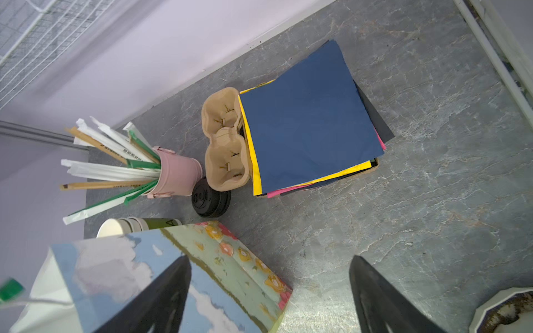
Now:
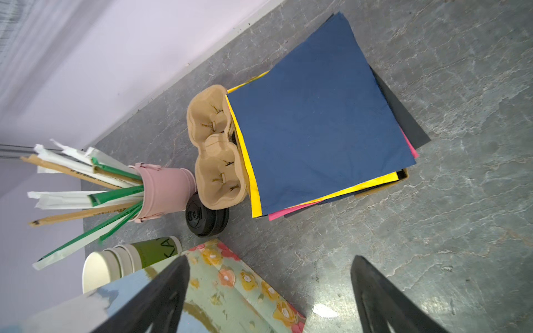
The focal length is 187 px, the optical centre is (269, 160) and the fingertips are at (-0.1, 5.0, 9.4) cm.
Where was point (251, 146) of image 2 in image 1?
[256, 138]
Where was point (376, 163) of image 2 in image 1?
[355, 153]
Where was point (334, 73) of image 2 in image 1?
[327, 84]
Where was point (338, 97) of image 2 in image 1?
[329, 103]
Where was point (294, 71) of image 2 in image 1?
[296, 80]
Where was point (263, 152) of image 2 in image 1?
[266, 142]
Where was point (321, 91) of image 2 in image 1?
[316, 97]
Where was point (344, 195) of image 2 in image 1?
[330, 180]
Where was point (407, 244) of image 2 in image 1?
[379, 224]
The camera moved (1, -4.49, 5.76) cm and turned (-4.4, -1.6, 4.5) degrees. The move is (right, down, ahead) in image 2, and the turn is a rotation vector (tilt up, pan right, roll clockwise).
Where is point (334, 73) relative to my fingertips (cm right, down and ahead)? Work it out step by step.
Same point in image 1: (327, 84)
Lens distortion: small, but non-square pixels can throw off triangulation
Depth: about 24.8 cm
Right of the camera: about 8.6 cm
Down from the camera: about -10.7 cm
From the fingertips = (right, down, depth) - fingertips = (8.6, -10.7, 24.8) - (-0.1, 5.0, 9.4) = (8.7, -15.7, 15.4) cm
If I closed now, would that point be between the fingertips? no
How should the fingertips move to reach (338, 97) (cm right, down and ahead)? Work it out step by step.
Same point in image 1: (329, 103)
Lens distortion: small
Without the rotation = (329, 103) rotated by (4.4, 1.6, -4.5) degrees = (331, 81)
Disparity in y = 81 - 97 = -16 px
Pixels from centre = 81 - 160 = -79 px
Depth = (focal length * move down - pixels from centre * move ahead) / disparity = (187 * (-4.49) - (-79) * 5.76) / (-16) = (-839.63 - (-455.04)) / (-16) = -384.59 / (-16) = 24.0 cm
Right of the camera: about 8.9 cm
Down from the camera: about -7.6 cm
From the fingertips = (right, down, depth) - fingertips = (8.9, -7.6, 24.0) - (-0.1, 5.0, 9.4) = (9.0, -12.6, 14.6) cm
If I closed now, would that point be between the fingertips? no
